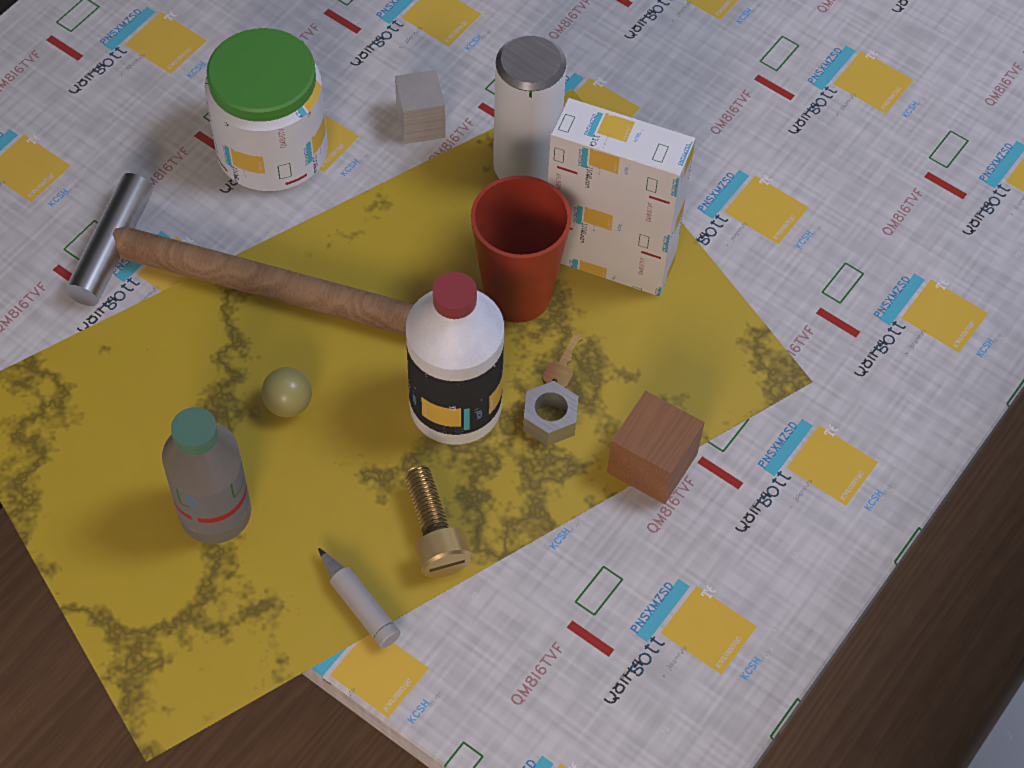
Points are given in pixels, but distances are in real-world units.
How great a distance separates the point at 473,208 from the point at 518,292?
74 millimetres

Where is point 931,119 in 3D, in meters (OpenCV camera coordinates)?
(0.346, -0.218, 1.568)

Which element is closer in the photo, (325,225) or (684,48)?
(325,225)

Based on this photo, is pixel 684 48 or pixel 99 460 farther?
pixel 684 48

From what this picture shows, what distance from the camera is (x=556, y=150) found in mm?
1367

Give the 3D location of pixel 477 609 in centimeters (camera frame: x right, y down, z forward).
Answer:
(-2.4, 15.9, 134.0)

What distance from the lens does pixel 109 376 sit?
4.685 feet

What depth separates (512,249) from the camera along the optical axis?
4.798 feet

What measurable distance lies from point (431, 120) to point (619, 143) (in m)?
0.228

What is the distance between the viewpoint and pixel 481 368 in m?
1.321

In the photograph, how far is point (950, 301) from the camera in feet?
4.851

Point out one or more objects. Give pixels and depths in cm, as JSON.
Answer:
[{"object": "key", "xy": [561, 367], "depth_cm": 143.6}, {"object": "block", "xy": [655, 447], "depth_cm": 135.2}]

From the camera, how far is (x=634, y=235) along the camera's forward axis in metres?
1.418

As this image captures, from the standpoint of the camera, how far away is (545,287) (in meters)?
1.421

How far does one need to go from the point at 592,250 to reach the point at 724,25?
0.928 ft

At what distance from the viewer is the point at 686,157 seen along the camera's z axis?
134.5 centimetres

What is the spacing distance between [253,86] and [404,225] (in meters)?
0.162

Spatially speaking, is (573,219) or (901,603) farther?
(901,603)
